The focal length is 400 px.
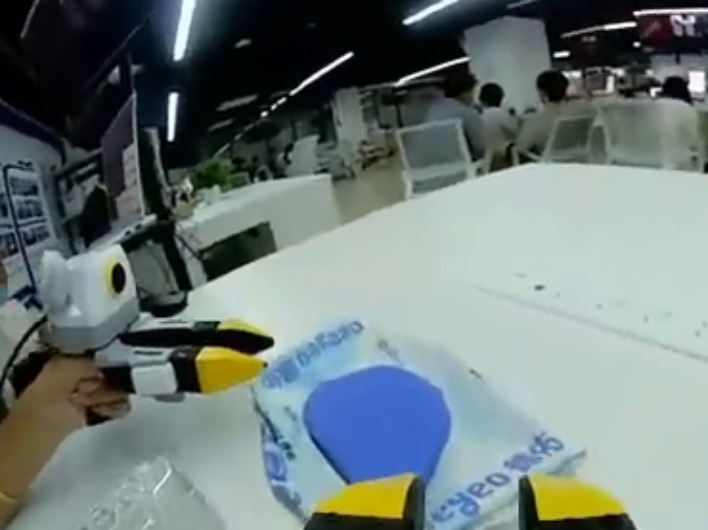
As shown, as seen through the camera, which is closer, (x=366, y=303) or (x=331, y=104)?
(x=366, y=303)

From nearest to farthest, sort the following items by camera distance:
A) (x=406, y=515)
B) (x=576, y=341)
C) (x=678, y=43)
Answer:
(x=406, y=515), (x=576, y=341), (x=678, y=43)

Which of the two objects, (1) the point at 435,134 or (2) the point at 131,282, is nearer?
(2) the point at 131,282

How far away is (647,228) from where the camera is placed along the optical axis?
429 millimetres

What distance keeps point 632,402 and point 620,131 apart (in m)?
2.412

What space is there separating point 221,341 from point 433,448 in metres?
0.194

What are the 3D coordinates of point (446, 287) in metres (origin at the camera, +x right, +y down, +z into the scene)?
(0.100, 0.025, 0.430)

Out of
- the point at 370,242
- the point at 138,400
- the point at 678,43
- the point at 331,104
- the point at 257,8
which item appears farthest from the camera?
the point at 331,104

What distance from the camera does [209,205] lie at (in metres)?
2.523

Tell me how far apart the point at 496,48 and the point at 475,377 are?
16.639 ft

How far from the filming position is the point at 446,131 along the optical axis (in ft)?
8.115

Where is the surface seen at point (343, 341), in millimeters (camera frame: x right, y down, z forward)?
(-9, 61, 322)

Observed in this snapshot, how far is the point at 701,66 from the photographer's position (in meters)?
1.810

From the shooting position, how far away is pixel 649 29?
199.6cm

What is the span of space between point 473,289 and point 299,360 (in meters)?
0.197

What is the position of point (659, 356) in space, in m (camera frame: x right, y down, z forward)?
(0.204, 0.061, 0.213)

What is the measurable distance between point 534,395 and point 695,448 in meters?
0.109

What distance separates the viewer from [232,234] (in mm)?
1950

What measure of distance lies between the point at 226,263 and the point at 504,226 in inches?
68.19

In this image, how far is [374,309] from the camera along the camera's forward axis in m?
0.428

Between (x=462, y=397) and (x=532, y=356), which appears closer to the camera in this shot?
(x=462, y=397)

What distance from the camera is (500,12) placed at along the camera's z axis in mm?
4131

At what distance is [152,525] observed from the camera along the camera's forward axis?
0.148 metres
